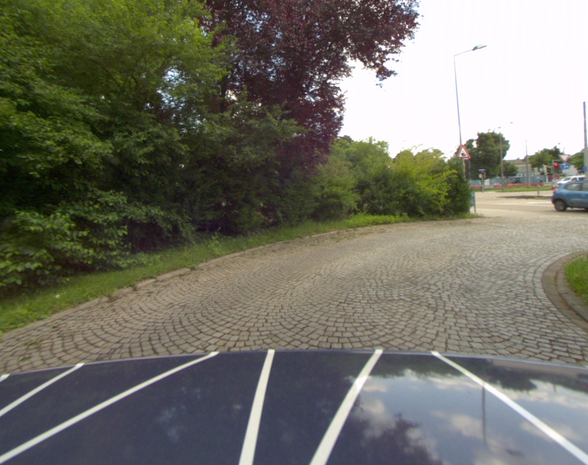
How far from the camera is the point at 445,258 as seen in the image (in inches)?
347

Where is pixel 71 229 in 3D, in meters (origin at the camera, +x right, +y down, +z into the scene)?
(-4.12, -0.06, 5.64)

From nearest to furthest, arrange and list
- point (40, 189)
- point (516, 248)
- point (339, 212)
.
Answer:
1. point (40, 189)
2. point (516, 248)
3. point (339, 212)

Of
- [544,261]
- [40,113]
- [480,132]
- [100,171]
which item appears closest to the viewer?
[40,113]

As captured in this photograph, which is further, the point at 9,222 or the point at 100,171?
the point at 100,171

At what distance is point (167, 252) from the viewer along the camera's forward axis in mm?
8325

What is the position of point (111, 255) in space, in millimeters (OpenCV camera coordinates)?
(-3485, 425, 5897)

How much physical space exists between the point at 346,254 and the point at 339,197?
411 cm

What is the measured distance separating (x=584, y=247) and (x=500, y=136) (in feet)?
213

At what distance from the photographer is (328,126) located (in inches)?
556

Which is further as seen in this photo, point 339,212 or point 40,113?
point 339,212

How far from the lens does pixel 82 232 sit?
586cm

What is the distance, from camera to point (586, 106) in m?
38.5

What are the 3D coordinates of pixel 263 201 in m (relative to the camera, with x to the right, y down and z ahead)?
(-1.11, -1.12, 11.02)

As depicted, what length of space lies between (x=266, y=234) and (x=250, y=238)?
82 centimetres

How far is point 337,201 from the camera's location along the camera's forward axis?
44.5ft

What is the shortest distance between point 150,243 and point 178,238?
2.77 feet

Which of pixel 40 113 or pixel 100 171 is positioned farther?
pixel 100 171

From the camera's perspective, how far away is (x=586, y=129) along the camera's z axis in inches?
1531

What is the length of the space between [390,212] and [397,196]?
92 centimetres

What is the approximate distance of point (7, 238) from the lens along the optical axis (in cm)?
473

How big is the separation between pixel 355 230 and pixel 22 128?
11.4 meters

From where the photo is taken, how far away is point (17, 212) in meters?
4.78
